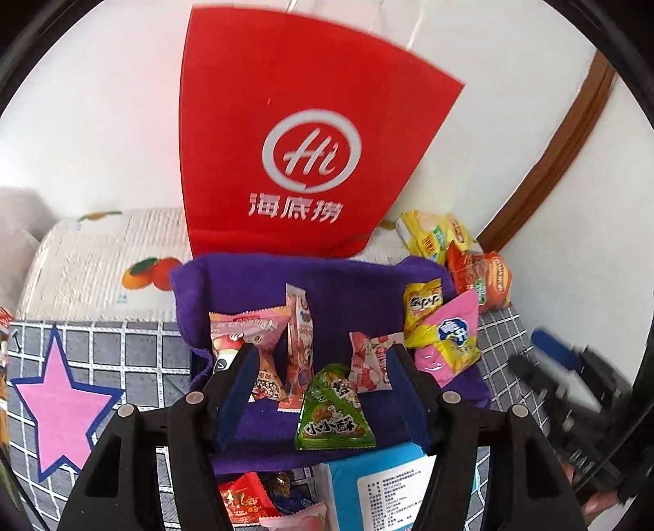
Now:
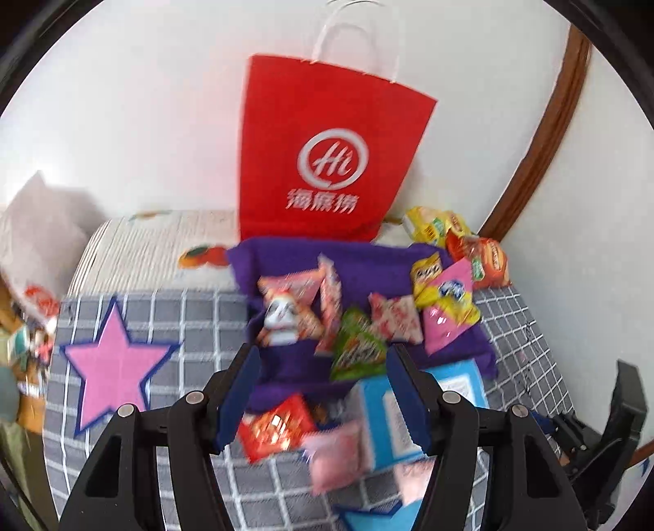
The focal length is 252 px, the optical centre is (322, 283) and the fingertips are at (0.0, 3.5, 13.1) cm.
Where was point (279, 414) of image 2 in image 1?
[234, 491]
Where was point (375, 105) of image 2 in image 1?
[377, 81]
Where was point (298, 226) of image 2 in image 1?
[263, 239]
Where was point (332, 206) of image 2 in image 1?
[307, 214]
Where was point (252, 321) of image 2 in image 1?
[198, 375]
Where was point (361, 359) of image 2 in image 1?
[333, 429]
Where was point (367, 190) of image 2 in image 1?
[356, 195]
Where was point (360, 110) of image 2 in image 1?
[354, 86]
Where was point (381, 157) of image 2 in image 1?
[379, 153]
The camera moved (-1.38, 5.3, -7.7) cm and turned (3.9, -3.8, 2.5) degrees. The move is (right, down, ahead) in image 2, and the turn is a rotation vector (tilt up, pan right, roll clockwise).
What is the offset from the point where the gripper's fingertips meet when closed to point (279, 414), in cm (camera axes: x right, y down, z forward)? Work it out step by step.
Same point in image 1: (234, 491)
Lens distortion: too large to triangulate
Depth by eye ≈ 20.4 cm
Right of the camera ≈ -3.9 cm
Down from the camera ≈ 11.8 cm
Offset = (right, down, depth) - fingertips = (-3.9, 11.8, 20.4) - (0.0, 3.5, 13.1) = (-3.9, 8.3, 7.3) cm
Between the fingers? no
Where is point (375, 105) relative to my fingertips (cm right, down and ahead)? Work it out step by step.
Same point in image 1: (377, 81)
Lens distortion: too large to triangulate
Depth by eye ≈ 22.6 cm
Right of the camera ≈ 5.9 cm
Down from the camera ≈ -20.0 cm
Offset = (right, down, depth) - fingertips = (5.9, -20.0, 22.6) - (0.0, 3.5, 13.1) = (5.9, -23.5, 9.5) cm
Between the fingers? no
